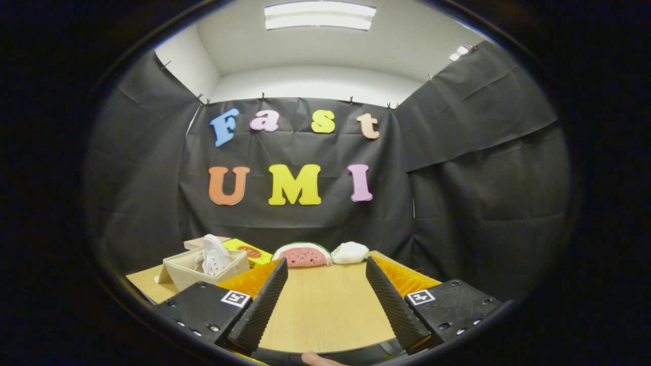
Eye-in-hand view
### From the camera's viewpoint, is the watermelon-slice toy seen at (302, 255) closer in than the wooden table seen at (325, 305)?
no

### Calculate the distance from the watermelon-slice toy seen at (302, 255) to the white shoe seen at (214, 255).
430 millimetres

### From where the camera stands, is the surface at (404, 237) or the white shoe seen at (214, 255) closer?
The white shoe seen at (214, 255).

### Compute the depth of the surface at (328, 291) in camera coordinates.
I'd estimate 442 millimetres.

